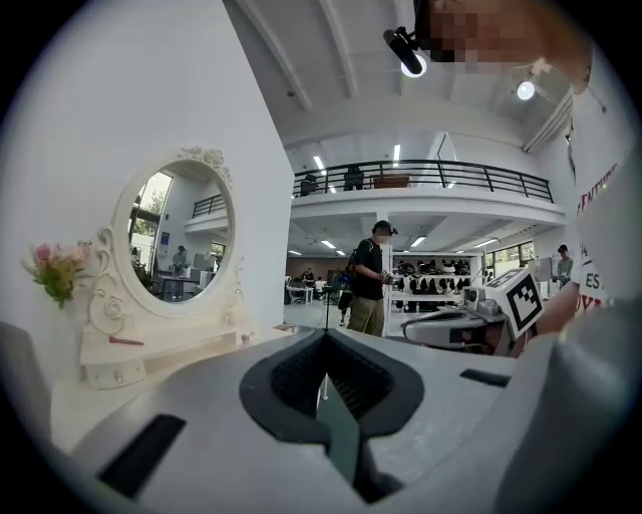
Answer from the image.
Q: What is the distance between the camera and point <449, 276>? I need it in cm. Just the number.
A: 257.8
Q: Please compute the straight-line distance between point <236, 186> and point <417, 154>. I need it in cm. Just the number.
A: 555.7
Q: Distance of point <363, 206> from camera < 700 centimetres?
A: Yes.
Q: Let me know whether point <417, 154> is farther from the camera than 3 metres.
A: Yes.
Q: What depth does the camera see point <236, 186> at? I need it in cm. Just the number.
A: 69.9
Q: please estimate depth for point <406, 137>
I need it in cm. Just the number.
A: 343.0
